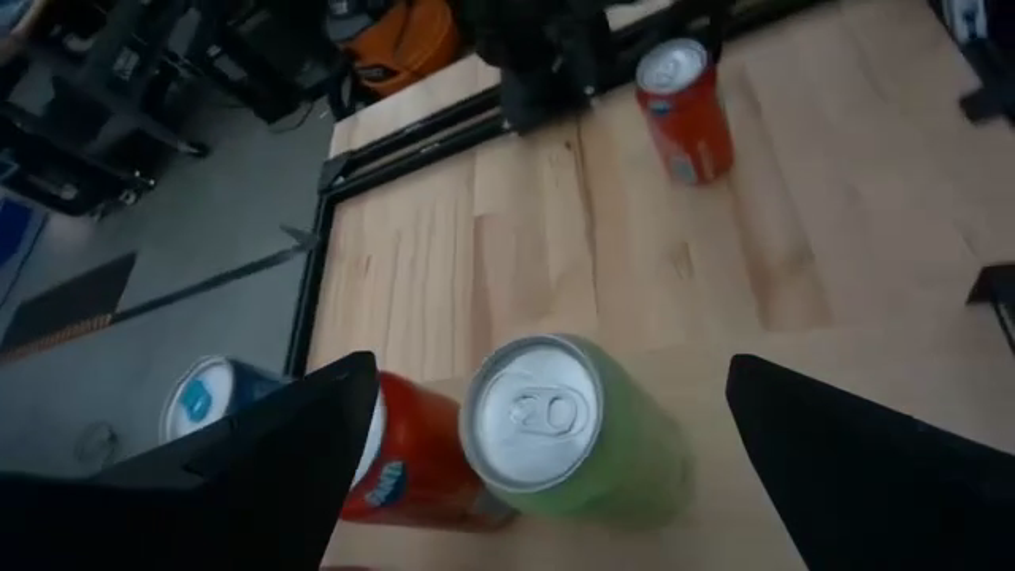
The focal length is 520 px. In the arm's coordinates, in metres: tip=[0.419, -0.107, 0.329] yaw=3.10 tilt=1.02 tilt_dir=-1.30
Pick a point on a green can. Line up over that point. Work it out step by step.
Green can: pixel (555, 432)
Where the gripper would land: (707, 522)
Gap right in the image ≈ -0.027 m
Gap up in the image ≈ 0.012 m
Image right, in the arm's axes = (cos(yaw), sin(yaw)) = (cos(3.10), sin(3.10)) = (-0.999, 0.042)
Image up, in the arm's axes = (-sin(yaw), cos(yaw)) = (-0.042, -0.999)
Move = gap right × image right + gap up × image up = -0.027 × (-0.999, 0.042) + 0.012 × (-0.042, -0.999) = (0.026, -0.013) m
Target = tip + move = (0.419, -0.107) + (0.026, -0.013) = (0.445, -0.120) m
Length of the move = √(0.026² + (-0.013)²) = 0.029 m
Already lined up (within 0.02 m)? 0.029 ≥ 0.02, so no
